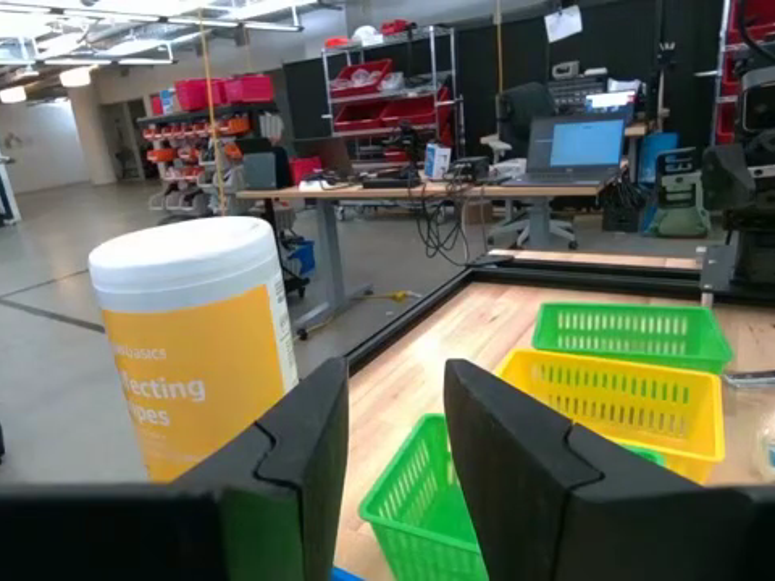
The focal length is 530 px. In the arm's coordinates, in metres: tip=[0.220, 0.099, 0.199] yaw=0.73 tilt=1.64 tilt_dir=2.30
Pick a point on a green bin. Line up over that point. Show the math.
Green bin: pixel (414, 510)
Going straight down, the gripper lands: below the picture
Error right in the picture ≈ 0.015 m
Error up in the picture ≈ 0.192 m
Picture right, in the arm's axes = (cos(yaw), sin(yaw)) = (cos(0.73), sin(0.73)) = (0.745, 0.667)
Picture up, in the arm's axes = (-sin(yaw), cos(yaw)) = (-0.667, 0.745)
Move = error right · picture right + error up · picture up = 0.015 · (0.745, 0.667) + 0.192 · (-0.667, 0.745) = (-0.117, 0.153) m
New position = tip + move = (0.220, 0.099) + (-0.117, 0.153) = (0.103, 0.252) m
Length of the move = √((-0.117)² + 0.153²) = 0.193 m
Already lined up (within 0.02 m)? 0.193 ≥ 0.02, so no
